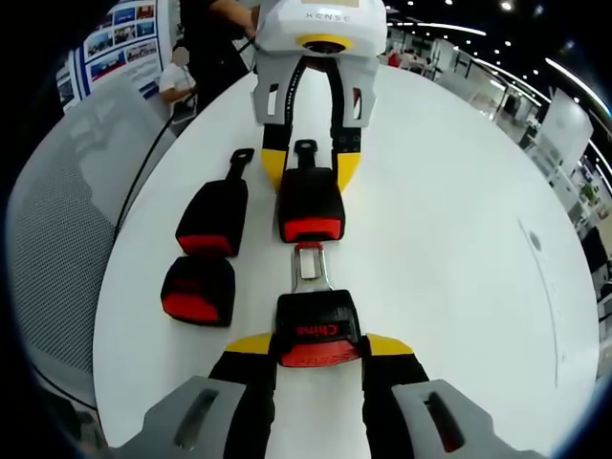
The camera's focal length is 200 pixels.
please estimate depth for pixel (458,147)
Answer:
30.6 centimetres
Pixel (419,149) further away than pixel (155,295)?
Answer:
Yes
How far is pixel (419,149) from pixel (172,144)?
Answer:
42.0 centimetres
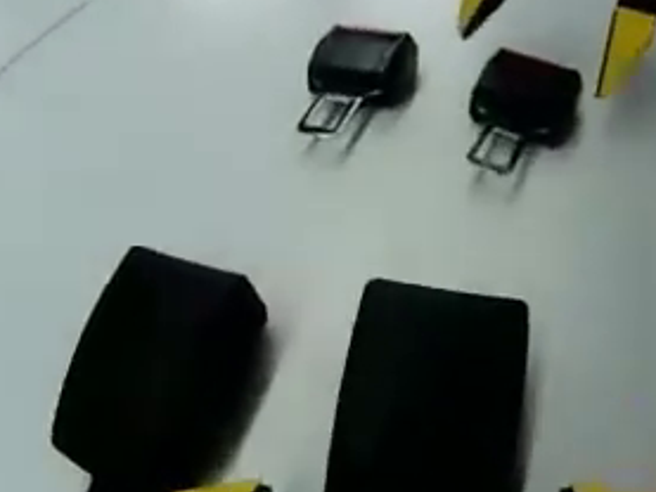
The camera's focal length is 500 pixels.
please estimate depth for pixel (226,121)
Answer:
25.2 centimetres
Pixel (526,261) further away than pixel (93,478)?
Answer:
Yes
How far is pixel (638,164) from pixel (526,261)?
Answer:
9.3 centimetres
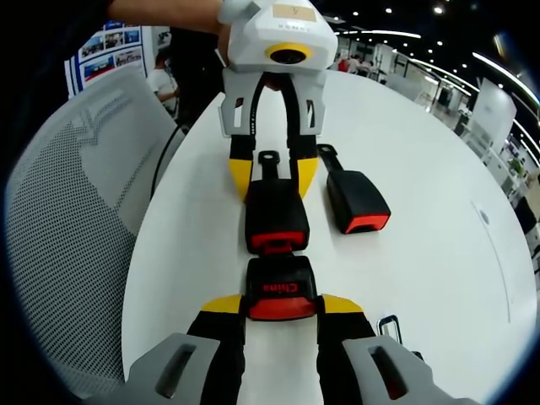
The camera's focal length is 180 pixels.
please estimate depth for pixel (281,283)
Answer:
10.8 centimetres
Pixel (337,260) further away than pixel (257,307)?
Answer:
Yes
How far is pixel (337,260) from pixel (240,229)?
Answer:
9.4 centimetres
